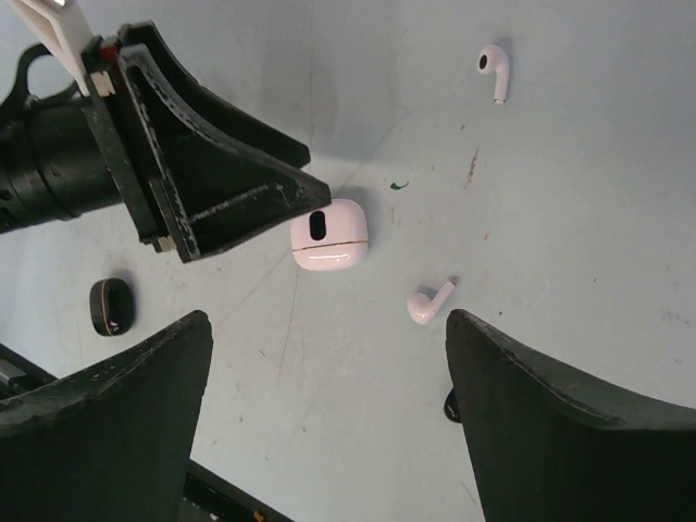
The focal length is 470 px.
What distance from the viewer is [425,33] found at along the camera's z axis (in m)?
0.28

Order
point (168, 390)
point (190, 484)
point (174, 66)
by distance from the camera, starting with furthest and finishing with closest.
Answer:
point (190, 484)
point (174, 66)
point (168, 390)

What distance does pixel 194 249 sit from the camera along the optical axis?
232 mm

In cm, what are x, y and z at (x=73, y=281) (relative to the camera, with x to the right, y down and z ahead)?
(-28.4, 2.1, 47.0)

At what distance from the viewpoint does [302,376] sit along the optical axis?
1.095 ft

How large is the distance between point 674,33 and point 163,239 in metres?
0.27

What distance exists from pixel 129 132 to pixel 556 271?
8.76 inches

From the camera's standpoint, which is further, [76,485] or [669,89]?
[669,89]

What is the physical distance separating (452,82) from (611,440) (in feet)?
0.83

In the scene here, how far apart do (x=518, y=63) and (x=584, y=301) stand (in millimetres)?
134

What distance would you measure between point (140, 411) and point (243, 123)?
0.22 meters

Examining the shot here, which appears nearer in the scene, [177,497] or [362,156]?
[177,497]

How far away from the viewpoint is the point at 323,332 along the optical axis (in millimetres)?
325

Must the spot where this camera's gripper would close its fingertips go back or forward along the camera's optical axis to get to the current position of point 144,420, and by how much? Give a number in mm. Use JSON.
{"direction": "back", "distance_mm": 55}

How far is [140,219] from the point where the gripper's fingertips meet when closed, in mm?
127

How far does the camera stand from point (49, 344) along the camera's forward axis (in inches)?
19.50

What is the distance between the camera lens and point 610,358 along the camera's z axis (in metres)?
0.24

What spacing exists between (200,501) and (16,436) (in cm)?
38.7

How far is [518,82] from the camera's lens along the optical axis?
26.0cm

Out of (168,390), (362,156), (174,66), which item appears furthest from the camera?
(362,156)

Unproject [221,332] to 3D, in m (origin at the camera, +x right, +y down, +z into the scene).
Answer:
(-0.102, 0.057, 0.371)

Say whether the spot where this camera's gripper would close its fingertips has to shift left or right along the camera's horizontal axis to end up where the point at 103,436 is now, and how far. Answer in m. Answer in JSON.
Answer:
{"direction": "left", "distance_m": 0.035}

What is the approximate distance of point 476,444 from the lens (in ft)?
0.39

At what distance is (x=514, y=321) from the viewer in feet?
0.87

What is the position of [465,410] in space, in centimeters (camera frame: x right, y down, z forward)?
(3.2, 4.0, 12.8)

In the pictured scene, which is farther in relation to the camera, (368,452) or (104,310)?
(104,310)

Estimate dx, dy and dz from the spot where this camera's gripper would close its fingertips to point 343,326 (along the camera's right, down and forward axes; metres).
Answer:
(0.003, 0.026, 0.168)
